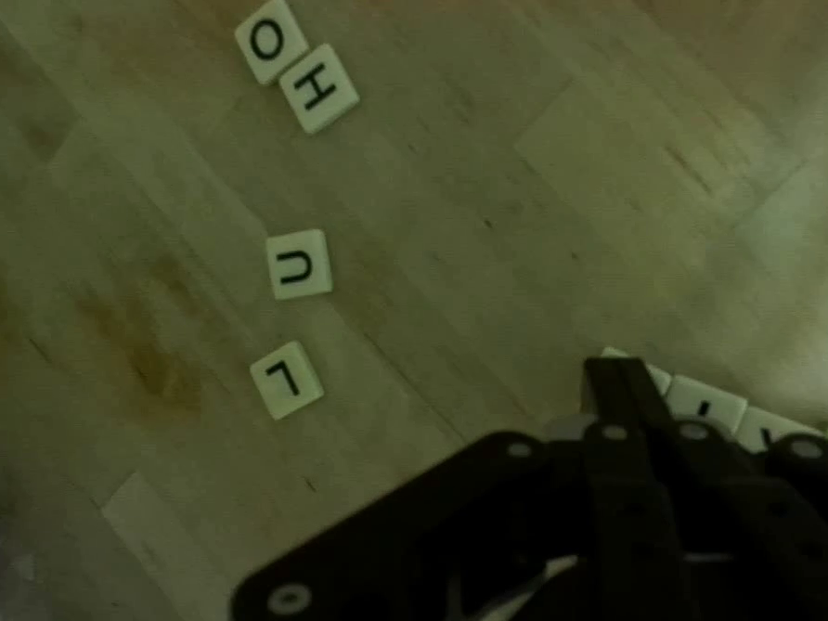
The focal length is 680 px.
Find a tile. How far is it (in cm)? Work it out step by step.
Location: (316, 83)
Edges: (302, 59), (335, 119)
Size in the image = √((335 - 302)² + (119 - 59)²) = 68 px
Actual size ≈ 2.0 cm
Distance from the camera = focal length · actual size / size in the image = 680 · 2.0 / 68 = 20.0 cm
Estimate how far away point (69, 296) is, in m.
0.234
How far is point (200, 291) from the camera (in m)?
0.217
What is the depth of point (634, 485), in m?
0.103
